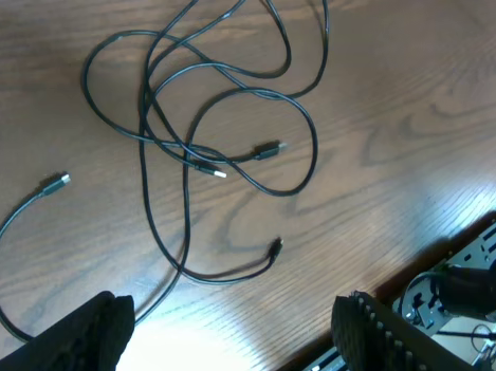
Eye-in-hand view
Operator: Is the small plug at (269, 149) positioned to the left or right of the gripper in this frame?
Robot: Right, as far as I can tell.
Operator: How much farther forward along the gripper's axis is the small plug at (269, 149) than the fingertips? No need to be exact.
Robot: Looks like 328mm.
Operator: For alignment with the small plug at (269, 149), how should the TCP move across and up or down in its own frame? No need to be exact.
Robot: The gripper should go 41mm right and 68mm down.
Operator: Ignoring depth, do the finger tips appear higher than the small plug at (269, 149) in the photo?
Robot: No.
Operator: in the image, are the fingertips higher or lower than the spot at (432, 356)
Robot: In the image, the fingertips appear higher than the spot at (432, 356).
